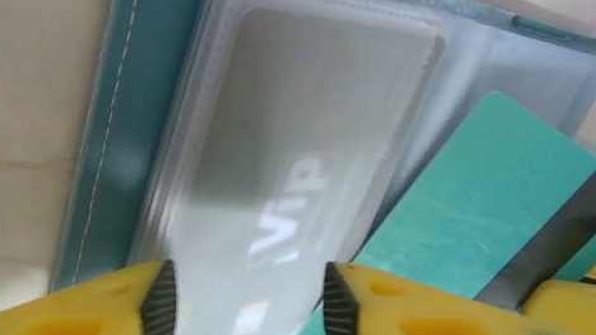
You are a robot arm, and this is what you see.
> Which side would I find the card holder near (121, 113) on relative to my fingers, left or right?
Relative to the gripper, the card holder near (121, 113) is on the left.
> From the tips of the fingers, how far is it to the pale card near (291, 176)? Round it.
Straight-line range from the fingertips to the pale card near (291, 176): 0.02 m.
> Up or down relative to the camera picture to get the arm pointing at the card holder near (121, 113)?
In the gripper's camera frame, the direction toward the card holder near (121, 113) is up.
